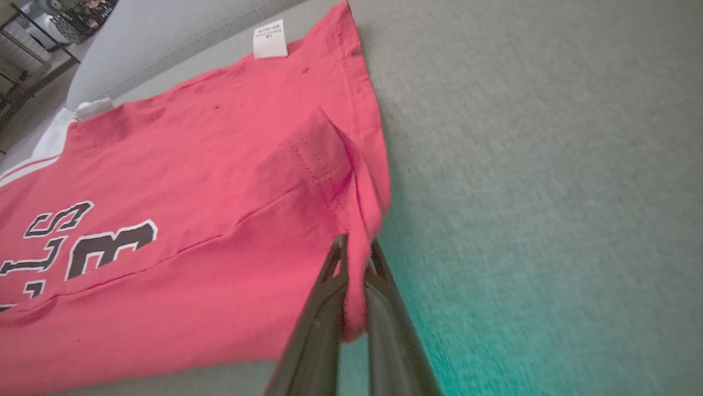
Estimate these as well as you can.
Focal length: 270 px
Q1. What's the minimum gripper opening that fits around the white tag in mm?
A1. 27 millimeters

Q2. Tell me the distance from the viewpoint to the white tag. Report lengths in mm.
A2. 218 millimeters

